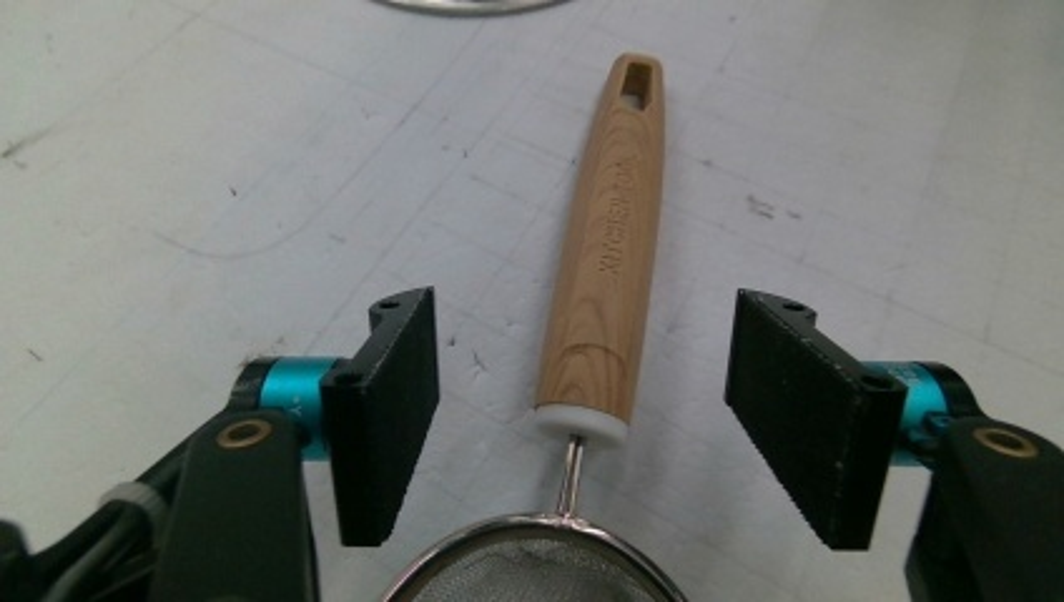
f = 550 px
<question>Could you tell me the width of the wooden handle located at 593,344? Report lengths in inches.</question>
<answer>Approx. 0.8 inches.</answer>
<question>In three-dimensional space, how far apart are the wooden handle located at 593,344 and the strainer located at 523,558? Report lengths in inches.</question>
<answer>Approx. 1.9 inches.</answer>
